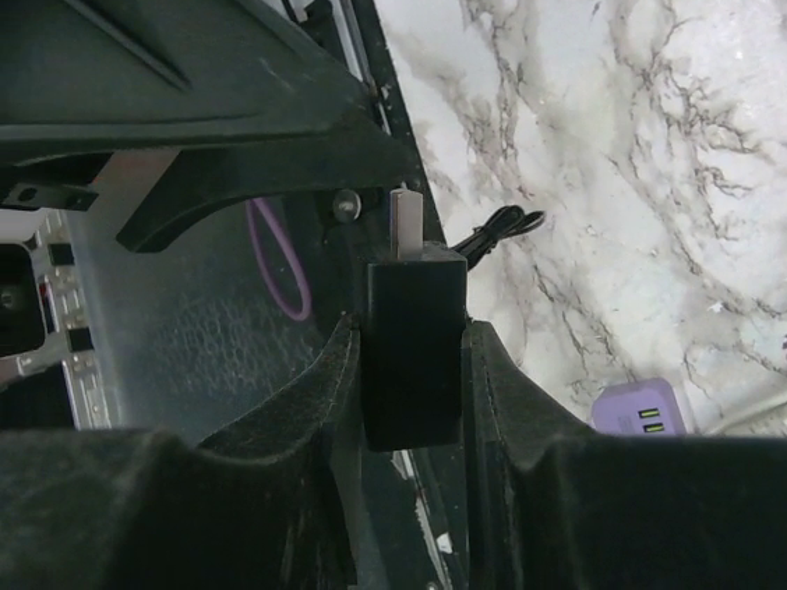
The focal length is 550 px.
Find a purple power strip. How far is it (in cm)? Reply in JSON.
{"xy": [643, 407], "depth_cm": 34.8}
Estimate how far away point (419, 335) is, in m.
0.132
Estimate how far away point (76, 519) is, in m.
0.033
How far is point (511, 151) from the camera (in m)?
0.416
